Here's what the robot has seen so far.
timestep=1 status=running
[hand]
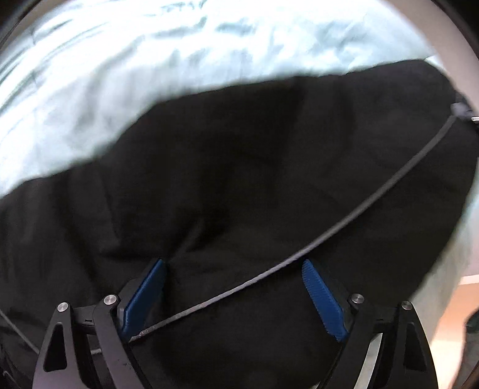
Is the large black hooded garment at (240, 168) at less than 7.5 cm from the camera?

no

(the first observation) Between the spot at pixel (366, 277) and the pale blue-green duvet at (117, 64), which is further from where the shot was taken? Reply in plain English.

Of the pale blue-green duvet at (117, 64) and the spot at pixel (366, 277), the one with the larger depth is the pale blue-green duvet at (117, 64).

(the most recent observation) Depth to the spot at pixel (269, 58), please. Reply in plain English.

The depth of the spot at pixel (269, 58) is 17.2 cm.

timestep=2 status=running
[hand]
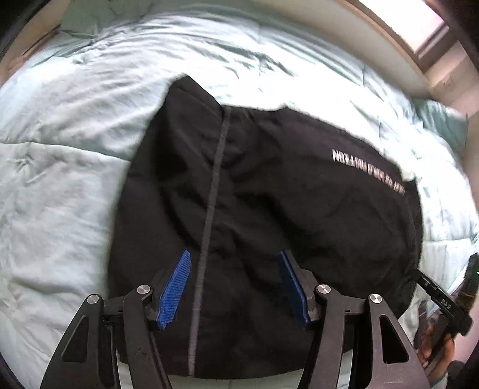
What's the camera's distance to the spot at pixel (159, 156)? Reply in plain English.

The spot at pixel (159, 156) is at a depth of 18.5 cm.

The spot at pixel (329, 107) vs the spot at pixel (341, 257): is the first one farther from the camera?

yes

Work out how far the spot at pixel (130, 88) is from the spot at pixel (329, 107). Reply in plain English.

As the crow flies, the spot at pixel (130, 88) to the spot at pixel (329, 107) is 37.7 cm.

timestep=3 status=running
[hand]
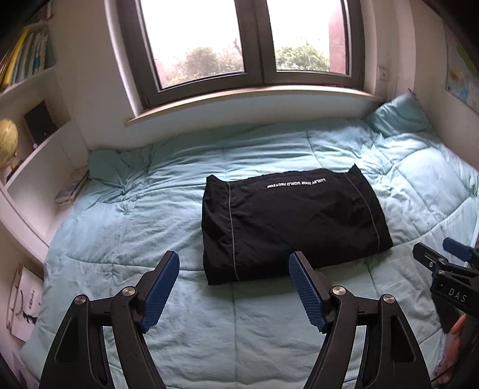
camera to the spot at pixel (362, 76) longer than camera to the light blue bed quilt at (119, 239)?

yes

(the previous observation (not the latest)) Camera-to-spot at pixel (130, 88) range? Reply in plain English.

The spot at pixel (130, 88) is at a depth of 20.5 cm.

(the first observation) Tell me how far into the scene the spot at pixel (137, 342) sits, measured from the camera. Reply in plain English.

The camera's distance to the spot at pixel (137, 342) comes out to 8.3 cm.

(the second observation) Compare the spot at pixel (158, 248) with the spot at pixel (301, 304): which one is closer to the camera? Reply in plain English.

Of the two, the spot at pixel (158, 248) and the spot at pixel (301, 304), the one nearest the camera is the spot at pixel (301, 304).

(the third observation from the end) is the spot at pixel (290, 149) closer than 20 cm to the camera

yes

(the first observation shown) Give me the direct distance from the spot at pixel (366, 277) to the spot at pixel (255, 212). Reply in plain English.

The distance from the spot at pixel (366, 277) to the spot at pixel (255, 212) is 9.3 cm.

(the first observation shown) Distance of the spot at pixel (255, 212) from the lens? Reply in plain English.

The z-distance from the camera to the spot at pixel (255, 212) is 11.9 cm.

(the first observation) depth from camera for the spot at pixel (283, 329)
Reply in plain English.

From the look of it, the spot at pixel (283, 329) is 9.6 cm from the camera.

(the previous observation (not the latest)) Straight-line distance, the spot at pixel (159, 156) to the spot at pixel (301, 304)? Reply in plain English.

The spot at pixel (159, 156) and the spot at pixel (301, 304) are 18.7 cm apart.

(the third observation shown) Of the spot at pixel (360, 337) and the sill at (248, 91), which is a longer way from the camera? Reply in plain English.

Between the spot at pixel (360, 337) and the sill at (248, 91), the one lying at greater depth is the sill at (248, 91).

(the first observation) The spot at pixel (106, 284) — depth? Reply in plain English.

In camera coordinates, the spot at pixel (106, 284) has a depth of 8.9 cm.

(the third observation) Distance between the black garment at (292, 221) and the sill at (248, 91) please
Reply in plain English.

The straight-line distance between the black garment at (292, 221) and the sill at (248, 91) is 60.5 cm.

